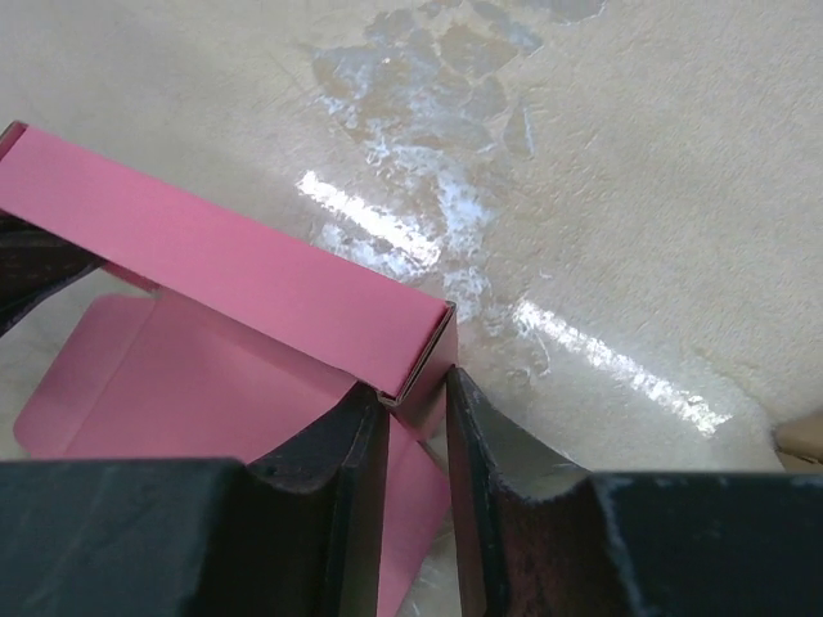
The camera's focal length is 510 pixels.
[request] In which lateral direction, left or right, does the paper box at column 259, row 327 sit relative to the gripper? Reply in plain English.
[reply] In the photo, the paper box at column 259, row 327 is found to the left of the gripper.
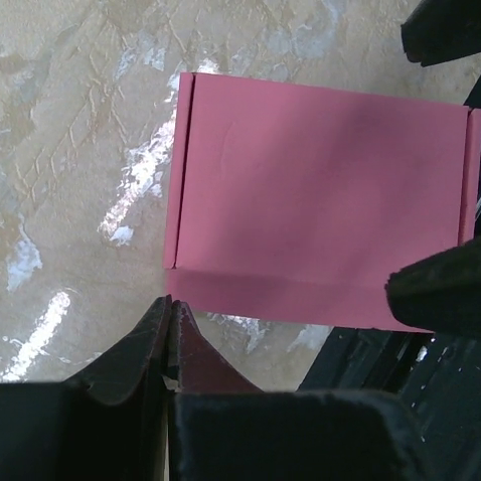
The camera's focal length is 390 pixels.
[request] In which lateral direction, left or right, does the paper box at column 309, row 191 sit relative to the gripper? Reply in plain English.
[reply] In the photo, the paper box is found to the right of the gripper.
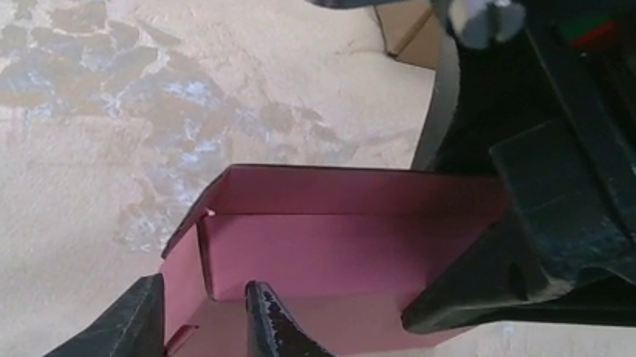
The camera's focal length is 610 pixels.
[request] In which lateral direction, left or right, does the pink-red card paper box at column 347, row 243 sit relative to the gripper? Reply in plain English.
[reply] In the photo, the pink-red card paper box is found to the right of the gripper.
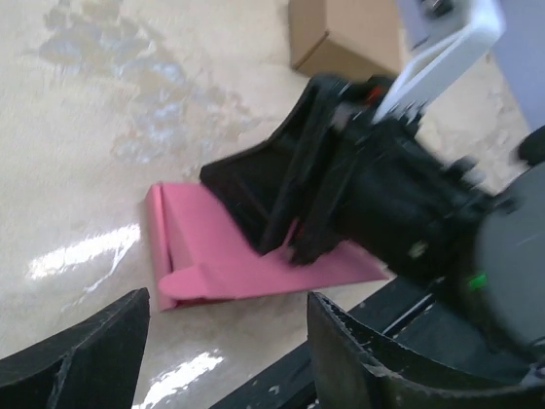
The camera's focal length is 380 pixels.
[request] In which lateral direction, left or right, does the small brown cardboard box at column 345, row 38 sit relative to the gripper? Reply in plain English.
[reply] In the photo, the small brown cardboard box is found to the right of the gripper.
